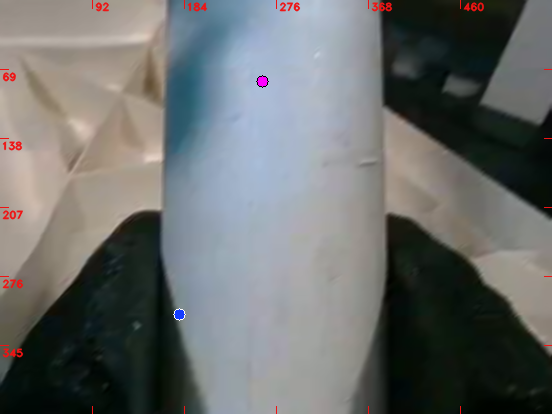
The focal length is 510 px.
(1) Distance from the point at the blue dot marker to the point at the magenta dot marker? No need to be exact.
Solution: About 4 cm.
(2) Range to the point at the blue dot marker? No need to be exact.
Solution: About 8 cm.
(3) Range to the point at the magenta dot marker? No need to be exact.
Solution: About 8 cm.
